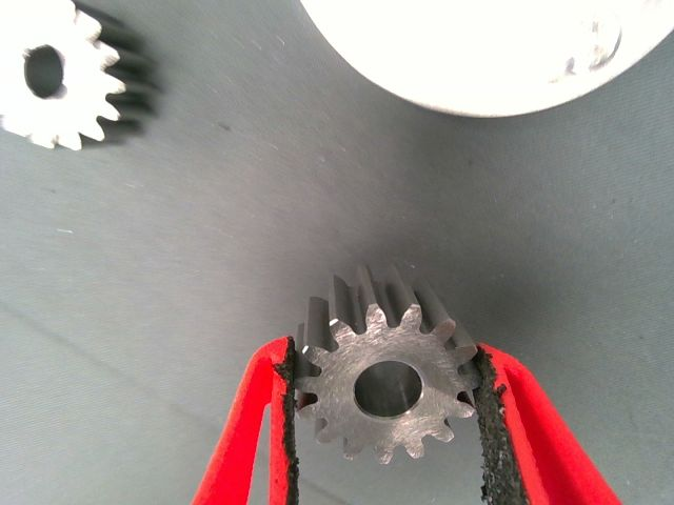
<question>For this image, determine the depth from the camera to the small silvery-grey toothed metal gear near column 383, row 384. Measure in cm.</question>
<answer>9.7 centimetres</answer>
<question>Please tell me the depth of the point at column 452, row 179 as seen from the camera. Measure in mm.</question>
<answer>140 millimetres</answer>
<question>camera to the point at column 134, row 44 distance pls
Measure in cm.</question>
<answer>12.9 centimetres</answer>
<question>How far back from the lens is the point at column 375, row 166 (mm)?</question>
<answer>139 millimetres</answer>
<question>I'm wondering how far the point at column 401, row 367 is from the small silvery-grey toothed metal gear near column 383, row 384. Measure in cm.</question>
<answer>0.6 centimetres</answer>
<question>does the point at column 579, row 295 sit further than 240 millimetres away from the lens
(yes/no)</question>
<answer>No</answer>
